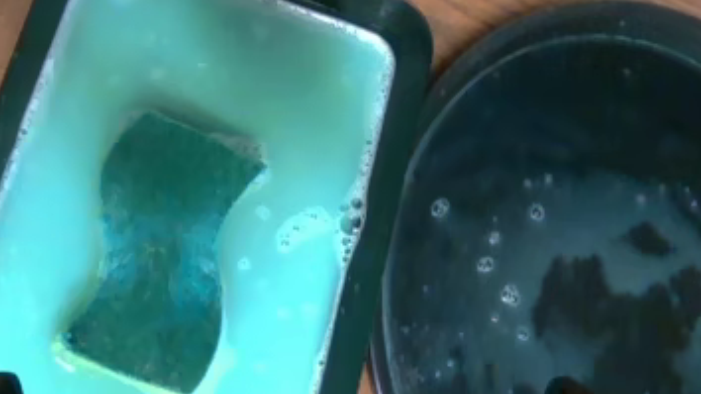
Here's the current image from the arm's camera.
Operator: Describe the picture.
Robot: A dark green sponge sits in a rectangular dark container of cloudy turquoise liquid, beside a round dark container of liquid with a few bubbles, on a brown surface.
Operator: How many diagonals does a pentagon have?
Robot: A pentagon has five diagonals.
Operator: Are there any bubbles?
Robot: Yes, there are bubbles on the liquid in both containers.
Operator: Is the spot at pixel [44, 331] farther from the camera than the spot at pixel [323, 208], or is it the other way around? Answer in JSON.
Robot: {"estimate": "spot at pixel [323, 208]"}
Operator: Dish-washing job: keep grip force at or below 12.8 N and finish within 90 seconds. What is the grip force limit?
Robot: The grip force limit is 12.8 N.
Operator: Depth reading at the spot at pixel [252, 12] in cm? Answer in JSON.
Robot: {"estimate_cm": 33.1}
Operator: Is it more than 70cm from the camera to the dark green sponge near [163, 254]? Answer in JSON.
Robot: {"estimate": false}
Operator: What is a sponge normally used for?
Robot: Scrubbing and wiping things clean.
